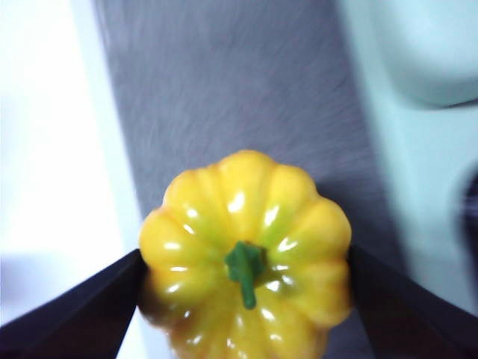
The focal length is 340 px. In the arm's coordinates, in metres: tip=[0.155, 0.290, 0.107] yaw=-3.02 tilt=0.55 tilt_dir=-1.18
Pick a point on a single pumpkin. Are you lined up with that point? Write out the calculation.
Single pumpkin: pixel (246, 262)
Where the gripper would land: (247, 259)
Gap right in the image ≈ 0.003 m
Gap up in the image ≈ 0.001 m
Image right, in the arm's axes = (cos(yaw), sin(yaw)) = (cos(-3.02), sin(-3.02)) = (-0.993, -0.121)
Image up, in the arm's axes = (-sin(yaw), cos(yaw)) = (0.121, -0.993)
Move = gap right × image right + gap up × image up = 0.003 × (-0.993, -0.121) + 0.001 × (0.121, -0.993) = (-0.003, -0.001) m
Goal = tip + move = (0.155, 0.290) + (-0.003, -0.001) = (0.152, 0.289) m
Length of the move = √((-0.003)² + (-0.001)²) = 0.003 m
Lined up (within 0.02 m)? 0.003 < 0.02, so yes
